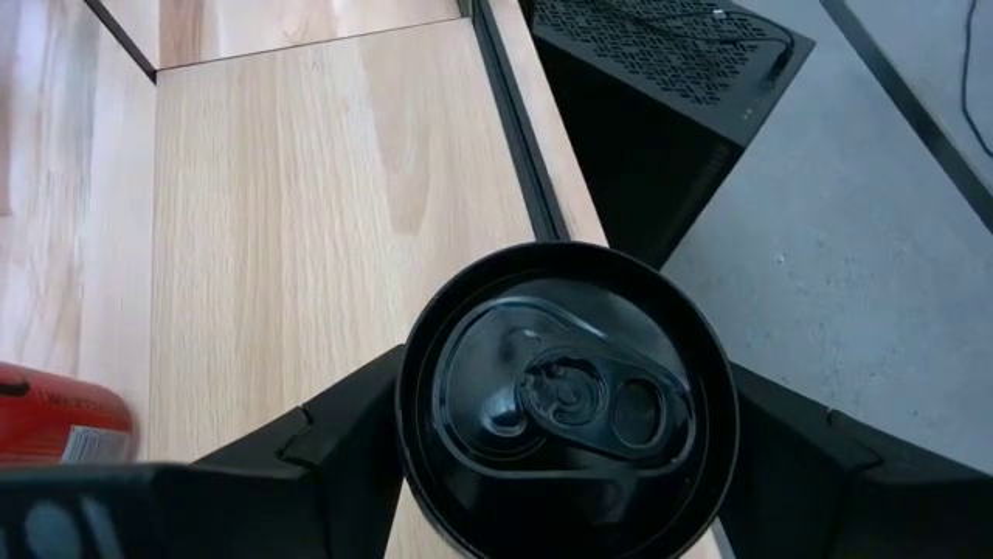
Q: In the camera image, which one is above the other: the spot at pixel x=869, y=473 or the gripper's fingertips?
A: The gripper's fingertips appear above the spot at pixel x=869, y=473 in the camera image.
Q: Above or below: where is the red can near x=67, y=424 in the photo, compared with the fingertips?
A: In the photo, the red can near x=67, y=424 is below the fingertips.
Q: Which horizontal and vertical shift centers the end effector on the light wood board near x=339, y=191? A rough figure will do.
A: Jog 4 inches to the left and 0 inches up.
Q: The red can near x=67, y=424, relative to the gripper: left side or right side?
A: From what I can see, left.
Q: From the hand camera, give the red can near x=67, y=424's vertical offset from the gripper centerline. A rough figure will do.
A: Estimate: 3 inches down.
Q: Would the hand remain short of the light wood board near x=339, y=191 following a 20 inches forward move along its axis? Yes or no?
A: no
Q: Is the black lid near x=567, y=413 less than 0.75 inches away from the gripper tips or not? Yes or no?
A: no
